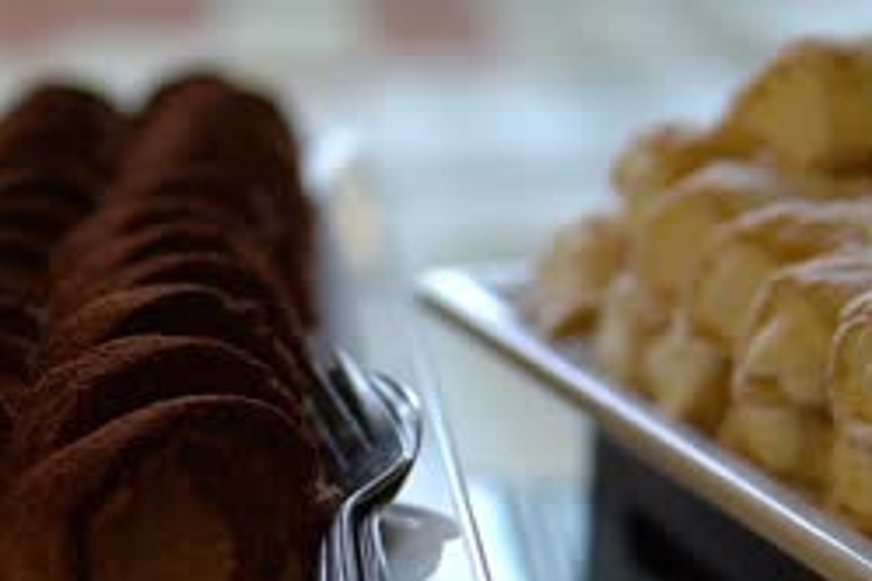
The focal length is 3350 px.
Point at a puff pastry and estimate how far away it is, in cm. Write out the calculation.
Location: (702, 218)
Opposite edges: (632, 264), (828, 183)
Apparent span = √((828 - 632)² + (264 - 183)²) = 212 px
Actual span ≈ 6.4 cm
Distance from the camera = focal length × actual span / apparent span = 3350 × 6.4 / 212 = 101.1 cm
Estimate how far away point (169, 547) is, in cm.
78.2
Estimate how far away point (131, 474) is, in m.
0.775
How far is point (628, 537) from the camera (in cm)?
108.5
